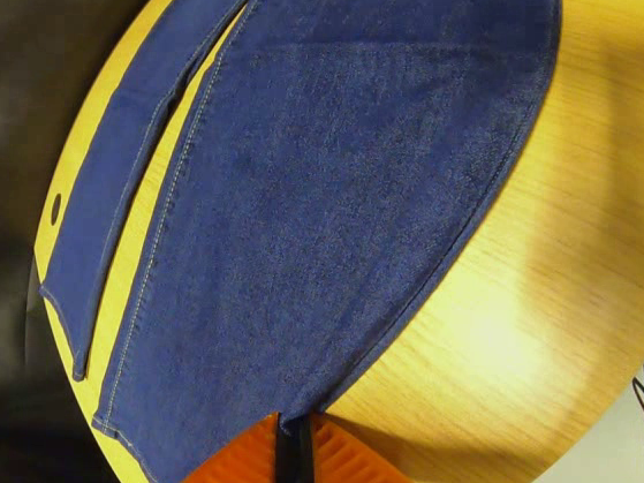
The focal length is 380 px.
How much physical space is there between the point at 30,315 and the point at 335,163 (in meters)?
0.80

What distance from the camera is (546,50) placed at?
10.2 centimetres

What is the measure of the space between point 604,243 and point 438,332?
0.07 meters

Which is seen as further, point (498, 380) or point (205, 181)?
point (205, 181)

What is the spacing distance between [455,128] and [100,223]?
31.5 centimetres

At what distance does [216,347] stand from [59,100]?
65.6cm

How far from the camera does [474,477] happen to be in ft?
0.31

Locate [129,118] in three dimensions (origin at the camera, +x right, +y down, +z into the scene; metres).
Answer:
(-0.188, -0.144, 0.313)

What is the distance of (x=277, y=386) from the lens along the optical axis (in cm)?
15.0

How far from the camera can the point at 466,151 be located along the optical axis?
0.12 meters

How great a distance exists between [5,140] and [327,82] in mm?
643

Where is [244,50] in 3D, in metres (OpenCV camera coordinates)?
(-0.049, -0.146, 0.212)

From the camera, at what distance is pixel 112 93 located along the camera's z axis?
15.32 inches

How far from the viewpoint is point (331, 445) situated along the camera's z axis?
0.349 ft

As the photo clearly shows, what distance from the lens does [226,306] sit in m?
0.18

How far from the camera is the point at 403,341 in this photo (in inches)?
4.84

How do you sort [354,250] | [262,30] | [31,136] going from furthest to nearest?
[31,136] > [262,30] > [354,250]

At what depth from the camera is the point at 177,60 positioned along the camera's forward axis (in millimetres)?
278

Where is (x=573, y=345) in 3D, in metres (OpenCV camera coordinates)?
(0.076, 0.033, 0.088)

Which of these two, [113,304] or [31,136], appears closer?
[113,304]

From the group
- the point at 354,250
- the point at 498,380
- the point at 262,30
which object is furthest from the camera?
the point at 262,30

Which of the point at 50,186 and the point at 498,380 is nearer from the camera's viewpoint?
the point at 498,380

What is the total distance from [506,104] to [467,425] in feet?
0.41
